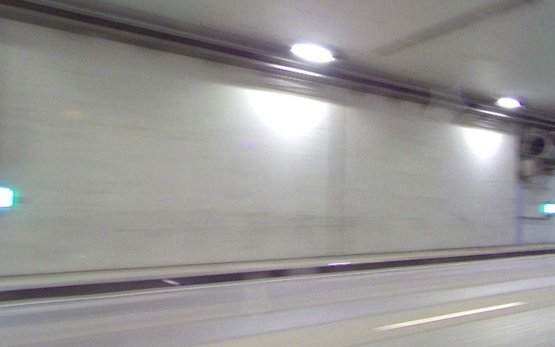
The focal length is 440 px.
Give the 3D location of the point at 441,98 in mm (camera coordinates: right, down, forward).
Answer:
(4954, -2182, 14283)

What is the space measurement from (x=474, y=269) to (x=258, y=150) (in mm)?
5420

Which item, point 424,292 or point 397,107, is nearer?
point 424,292

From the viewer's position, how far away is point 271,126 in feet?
35.0

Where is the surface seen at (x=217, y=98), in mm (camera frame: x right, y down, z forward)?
(-1367, -1615, 9769)

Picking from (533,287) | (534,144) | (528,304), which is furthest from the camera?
(534,144)

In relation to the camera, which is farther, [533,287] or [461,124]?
[461,124]

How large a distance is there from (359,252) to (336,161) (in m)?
2.39

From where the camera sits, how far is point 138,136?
860cm

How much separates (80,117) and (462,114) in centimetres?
1250

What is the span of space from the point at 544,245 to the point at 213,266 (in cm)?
1287

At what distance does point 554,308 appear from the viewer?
21.9ft

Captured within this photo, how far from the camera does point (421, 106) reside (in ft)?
46.8

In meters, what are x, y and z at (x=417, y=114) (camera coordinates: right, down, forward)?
(4.22, -1.70, 14.14)

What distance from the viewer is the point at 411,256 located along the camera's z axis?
11608 mm

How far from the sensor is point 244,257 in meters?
9.40

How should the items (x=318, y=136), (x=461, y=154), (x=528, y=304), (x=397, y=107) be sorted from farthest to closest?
1. (x=461, y=154)
2. (x=397, y=107)
3. (x=318, y=136)
4. (x=528, y=304)

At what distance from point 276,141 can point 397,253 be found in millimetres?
4145

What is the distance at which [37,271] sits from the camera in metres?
6.84

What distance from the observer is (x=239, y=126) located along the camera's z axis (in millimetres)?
10094

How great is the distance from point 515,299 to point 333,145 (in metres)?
5.80

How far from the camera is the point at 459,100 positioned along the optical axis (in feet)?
51.2

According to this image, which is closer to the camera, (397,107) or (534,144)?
(397,107)
